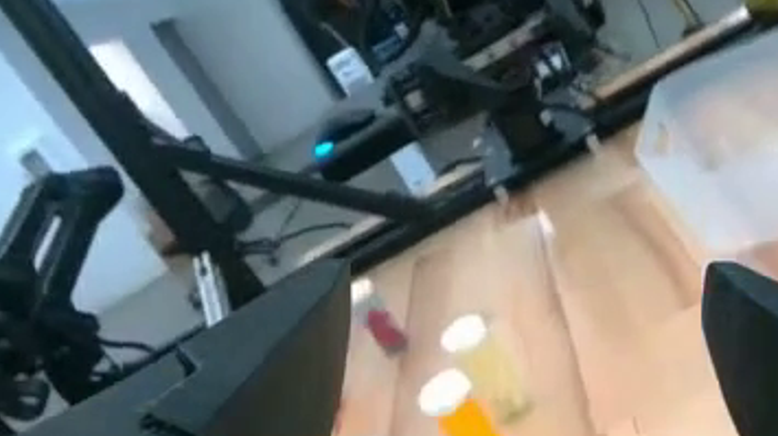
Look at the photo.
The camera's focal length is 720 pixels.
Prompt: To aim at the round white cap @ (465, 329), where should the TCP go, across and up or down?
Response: 1 centimetre to the left; 18 centimetres down

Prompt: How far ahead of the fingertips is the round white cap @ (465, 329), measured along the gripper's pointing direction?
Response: 26 centimetres

